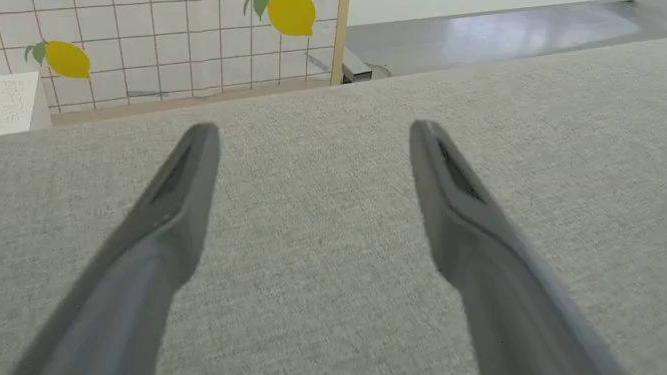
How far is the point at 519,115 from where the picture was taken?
26.2cm

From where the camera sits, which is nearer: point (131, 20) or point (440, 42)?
point (131, 20)

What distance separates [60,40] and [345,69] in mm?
470

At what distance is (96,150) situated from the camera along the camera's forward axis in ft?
0.689

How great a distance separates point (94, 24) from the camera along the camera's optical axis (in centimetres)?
63.1

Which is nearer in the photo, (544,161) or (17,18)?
(544,161)

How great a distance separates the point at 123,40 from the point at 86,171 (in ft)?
1.793

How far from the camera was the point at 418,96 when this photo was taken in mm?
271

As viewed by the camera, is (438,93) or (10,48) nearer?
(438,93)

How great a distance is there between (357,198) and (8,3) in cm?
61.6

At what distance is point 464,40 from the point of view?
117.5 cm

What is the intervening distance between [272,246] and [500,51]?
3.640 ft

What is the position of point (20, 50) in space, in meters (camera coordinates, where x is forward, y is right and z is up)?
(0.616, -0.428, 0.184)

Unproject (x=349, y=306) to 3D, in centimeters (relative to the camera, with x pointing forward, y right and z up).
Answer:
(15.7, 0.4, -3.5)

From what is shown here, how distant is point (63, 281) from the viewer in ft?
0.504

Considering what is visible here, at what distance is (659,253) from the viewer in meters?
0.188

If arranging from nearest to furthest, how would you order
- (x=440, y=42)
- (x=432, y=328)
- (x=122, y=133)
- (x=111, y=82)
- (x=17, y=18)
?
(x=432, y=328)
(x=122, y=133)
(x=17, y=18)
(x=111, y=82)
(x=440, y=42)

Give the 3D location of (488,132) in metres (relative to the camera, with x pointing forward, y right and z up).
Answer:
(0.245, 0.075, 0.028)

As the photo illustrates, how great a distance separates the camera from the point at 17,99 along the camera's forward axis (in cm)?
59.6

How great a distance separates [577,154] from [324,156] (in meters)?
0.117

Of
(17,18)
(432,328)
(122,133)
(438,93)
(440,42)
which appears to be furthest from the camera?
(440,42)

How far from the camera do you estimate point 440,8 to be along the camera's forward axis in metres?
1.074

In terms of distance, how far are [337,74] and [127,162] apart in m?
0.671
